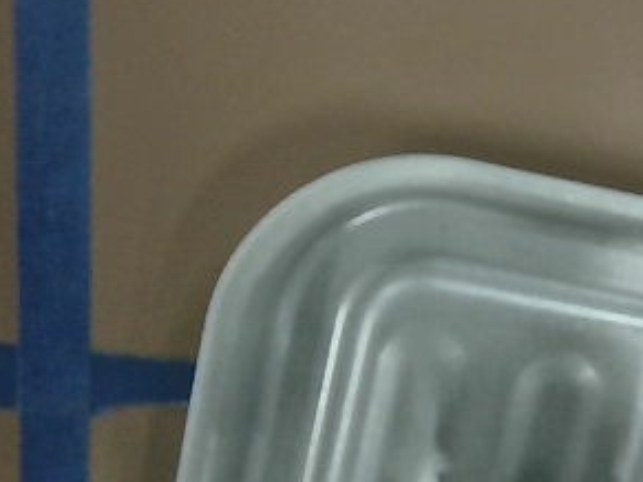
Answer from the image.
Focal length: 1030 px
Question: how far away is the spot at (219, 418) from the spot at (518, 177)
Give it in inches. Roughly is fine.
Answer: 2 in

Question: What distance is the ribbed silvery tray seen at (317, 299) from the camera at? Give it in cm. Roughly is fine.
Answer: 14 cm

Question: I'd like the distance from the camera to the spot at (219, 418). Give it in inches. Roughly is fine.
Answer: 6 in

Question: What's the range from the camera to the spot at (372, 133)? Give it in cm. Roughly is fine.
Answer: 14 cm

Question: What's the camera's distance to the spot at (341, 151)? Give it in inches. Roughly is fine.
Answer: 6 in

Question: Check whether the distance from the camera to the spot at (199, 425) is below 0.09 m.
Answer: no

